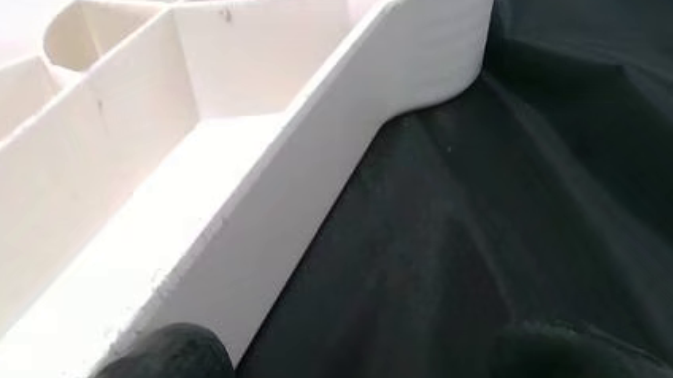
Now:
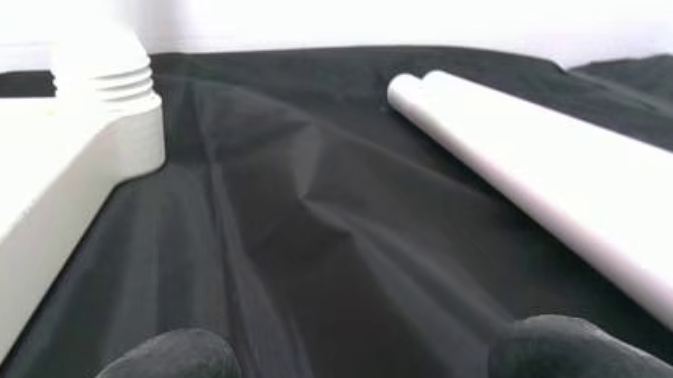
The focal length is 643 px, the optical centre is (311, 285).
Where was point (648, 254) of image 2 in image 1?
out of view
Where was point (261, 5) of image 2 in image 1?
out of view
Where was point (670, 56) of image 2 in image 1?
out of view
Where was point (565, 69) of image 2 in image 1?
out of view
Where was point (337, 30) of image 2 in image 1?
out of view
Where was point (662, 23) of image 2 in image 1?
out of view
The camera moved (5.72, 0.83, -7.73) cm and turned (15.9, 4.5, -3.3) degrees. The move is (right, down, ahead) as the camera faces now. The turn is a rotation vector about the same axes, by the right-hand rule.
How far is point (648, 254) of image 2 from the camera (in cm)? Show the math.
Match in image 1: out of view, so can't triangulate
Estimated depth ~ 19.3 cm
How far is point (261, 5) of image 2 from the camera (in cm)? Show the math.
Match in image 1: out of view, so can't triangulate
Estimated depth ~ 40.6 cm
